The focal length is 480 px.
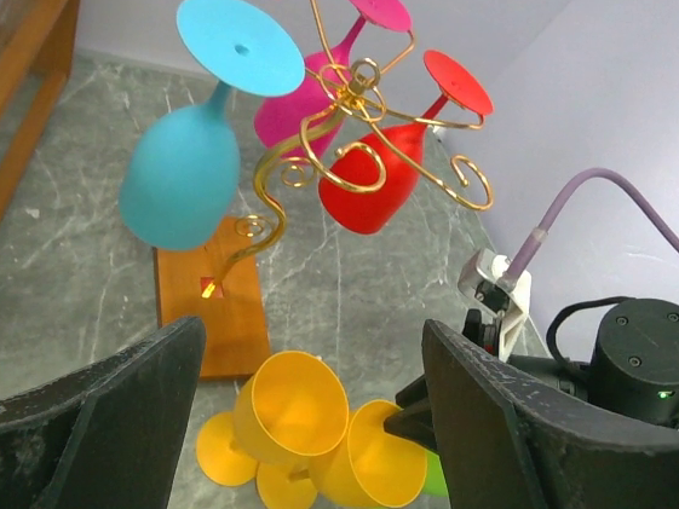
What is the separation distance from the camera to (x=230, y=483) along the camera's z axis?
45.9 centimetres

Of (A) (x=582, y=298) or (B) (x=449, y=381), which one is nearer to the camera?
(B) (x=449, y=381)

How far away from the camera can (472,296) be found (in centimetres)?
33.3

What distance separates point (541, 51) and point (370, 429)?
836 mm

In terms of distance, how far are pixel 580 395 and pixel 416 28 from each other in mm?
708

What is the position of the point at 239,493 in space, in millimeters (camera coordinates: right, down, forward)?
(-100, 238, 460)

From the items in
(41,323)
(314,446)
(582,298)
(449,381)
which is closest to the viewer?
(449,381)

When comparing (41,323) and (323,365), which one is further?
(41,323)

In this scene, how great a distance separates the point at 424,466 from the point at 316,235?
391 mm

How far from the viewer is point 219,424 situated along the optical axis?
1.584 feet

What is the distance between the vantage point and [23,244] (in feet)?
1.571

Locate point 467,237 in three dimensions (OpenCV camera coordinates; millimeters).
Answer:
(248, -32, 920)

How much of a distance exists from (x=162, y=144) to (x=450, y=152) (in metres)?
0.902

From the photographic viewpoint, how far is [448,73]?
0.399 meters

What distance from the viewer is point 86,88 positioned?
2.059 ft

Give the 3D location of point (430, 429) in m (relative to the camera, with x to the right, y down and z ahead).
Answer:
(0.073, 0.141, 0.377)

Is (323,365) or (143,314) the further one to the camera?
(143,314)

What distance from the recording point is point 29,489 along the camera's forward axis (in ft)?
0.210

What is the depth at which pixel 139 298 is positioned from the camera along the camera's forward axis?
0.514 m

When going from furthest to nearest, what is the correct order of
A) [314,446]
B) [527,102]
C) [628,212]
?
[527,102] > [628,212] > [314,446]

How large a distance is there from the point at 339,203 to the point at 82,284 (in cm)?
28.2

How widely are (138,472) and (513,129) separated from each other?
1.013m

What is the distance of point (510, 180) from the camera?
3.231ft
